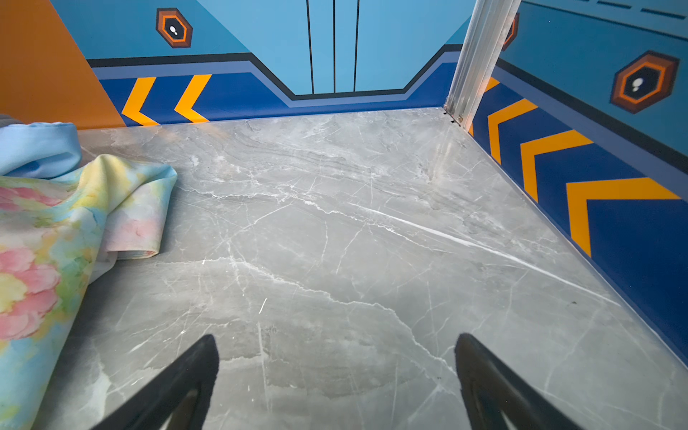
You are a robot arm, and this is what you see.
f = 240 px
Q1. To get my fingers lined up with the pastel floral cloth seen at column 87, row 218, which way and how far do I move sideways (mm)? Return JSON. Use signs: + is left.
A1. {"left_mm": 178}

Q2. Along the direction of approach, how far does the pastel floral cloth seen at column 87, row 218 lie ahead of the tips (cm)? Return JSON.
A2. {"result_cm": 9.2}

